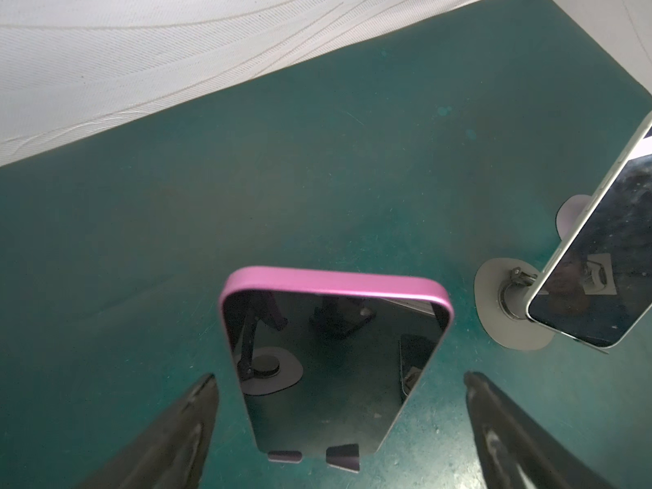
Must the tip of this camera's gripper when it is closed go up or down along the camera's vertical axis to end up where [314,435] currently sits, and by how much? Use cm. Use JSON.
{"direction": "down", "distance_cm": 4.5}

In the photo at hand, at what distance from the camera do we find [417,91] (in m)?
0.329

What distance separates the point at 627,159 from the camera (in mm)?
150

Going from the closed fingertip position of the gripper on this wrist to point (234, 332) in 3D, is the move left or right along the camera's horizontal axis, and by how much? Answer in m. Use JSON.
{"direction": "left", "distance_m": 0.034}

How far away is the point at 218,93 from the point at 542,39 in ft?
1.511

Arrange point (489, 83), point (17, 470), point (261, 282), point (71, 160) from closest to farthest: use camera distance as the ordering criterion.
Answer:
point (261, 282)
point (17, 470)
point (71, 160)
point (489, 83)

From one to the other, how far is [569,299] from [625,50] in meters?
0.489

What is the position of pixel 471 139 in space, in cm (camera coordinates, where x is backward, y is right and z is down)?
(-31.2, 17.4, -11.7)

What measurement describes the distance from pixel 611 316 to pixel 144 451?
0.872ft

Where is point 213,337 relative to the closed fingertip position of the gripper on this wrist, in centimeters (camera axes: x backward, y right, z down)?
(-13.7, -9.8, 2.3)

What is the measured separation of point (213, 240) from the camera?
0.845 ft

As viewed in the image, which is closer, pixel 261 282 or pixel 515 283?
pixel 261 282

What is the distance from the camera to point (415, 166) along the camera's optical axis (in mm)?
296

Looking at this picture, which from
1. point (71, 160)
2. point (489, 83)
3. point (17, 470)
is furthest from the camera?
point (489, 83)

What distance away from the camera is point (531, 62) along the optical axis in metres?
0.360

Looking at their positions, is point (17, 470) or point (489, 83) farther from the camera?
point (489, 83)

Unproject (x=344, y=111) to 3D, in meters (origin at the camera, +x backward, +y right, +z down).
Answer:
(-0.313, 0.022, -0.144)

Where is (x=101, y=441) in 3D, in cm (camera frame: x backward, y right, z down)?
(-20.9, -15.9, 13.1)

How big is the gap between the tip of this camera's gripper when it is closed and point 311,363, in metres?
0.014

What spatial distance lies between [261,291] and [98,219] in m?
0.262

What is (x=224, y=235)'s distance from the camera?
0.853ft

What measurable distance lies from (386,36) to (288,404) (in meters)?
0.414

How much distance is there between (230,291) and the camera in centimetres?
7.5

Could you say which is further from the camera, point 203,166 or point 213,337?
point 203,166

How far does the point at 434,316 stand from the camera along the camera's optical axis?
0.257 ft

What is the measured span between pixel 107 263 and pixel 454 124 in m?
0.380

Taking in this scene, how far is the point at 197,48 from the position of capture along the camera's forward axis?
0.892 feet
